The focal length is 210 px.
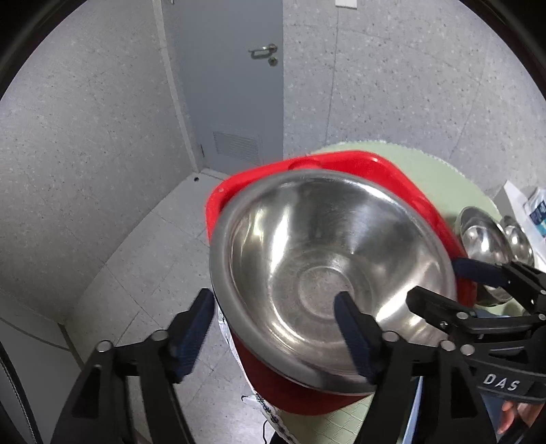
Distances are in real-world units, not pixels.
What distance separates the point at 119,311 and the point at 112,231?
0.58 m

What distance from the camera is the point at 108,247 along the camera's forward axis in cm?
125.2

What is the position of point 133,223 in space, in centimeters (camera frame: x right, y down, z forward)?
(-111.6, -8.7, 141.2)

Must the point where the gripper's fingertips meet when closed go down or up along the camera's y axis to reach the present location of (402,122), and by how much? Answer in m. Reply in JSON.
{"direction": "up", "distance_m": 0.411}

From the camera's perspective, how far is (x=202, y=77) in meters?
0.84

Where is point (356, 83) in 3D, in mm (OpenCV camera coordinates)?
(264, -494, 533)

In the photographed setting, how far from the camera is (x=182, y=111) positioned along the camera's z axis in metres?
1.11

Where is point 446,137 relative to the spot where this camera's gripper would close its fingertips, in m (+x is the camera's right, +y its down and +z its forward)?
(0.567, -0.356, 0.353)

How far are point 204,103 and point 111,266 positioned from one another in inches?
53.08

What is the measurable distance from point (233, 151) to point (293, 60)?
0.73m

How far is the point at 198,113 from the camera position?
3.537 ft

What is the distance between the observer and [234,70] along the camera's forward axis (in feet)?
2.43

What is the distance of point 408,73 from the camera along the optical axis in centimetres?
40.7

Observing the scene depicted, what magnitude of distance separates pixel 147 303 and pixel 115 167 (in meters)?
0.92

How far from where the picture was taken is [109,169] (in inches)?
40.51

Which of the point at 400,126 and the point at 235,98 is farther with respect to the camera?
the point at 235,98

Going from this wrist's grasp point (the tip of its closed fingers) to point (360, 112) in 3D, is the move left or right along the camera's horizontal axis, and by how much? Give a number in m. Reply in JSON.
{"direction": "right", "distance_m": 0.296}

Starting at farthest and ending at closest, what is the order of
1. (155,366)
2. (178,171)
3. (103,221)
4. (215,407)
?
(178,171) > (103,221) > (215,407) > (155,366)

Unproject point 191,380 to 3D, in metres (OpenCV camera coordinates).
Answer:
(-0.486, 0.844, 0.950)

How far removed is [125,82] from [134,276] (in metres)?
1.32

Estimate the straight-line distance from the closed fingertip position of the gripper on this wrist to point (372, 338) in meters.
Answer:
0.07

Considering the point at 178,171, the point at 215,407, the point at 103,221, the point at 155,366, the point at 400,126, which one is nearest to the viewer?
the point at 155,366

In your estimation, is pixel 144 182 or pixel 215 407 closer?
pixel 215 407

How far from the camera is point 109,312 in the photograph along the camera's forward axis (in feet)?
3.57

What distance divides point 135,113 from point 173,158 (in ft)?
1.72

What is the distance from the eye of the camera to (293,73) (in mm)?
609

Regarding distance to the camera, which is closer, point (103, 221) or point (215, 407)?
point (215, 407)
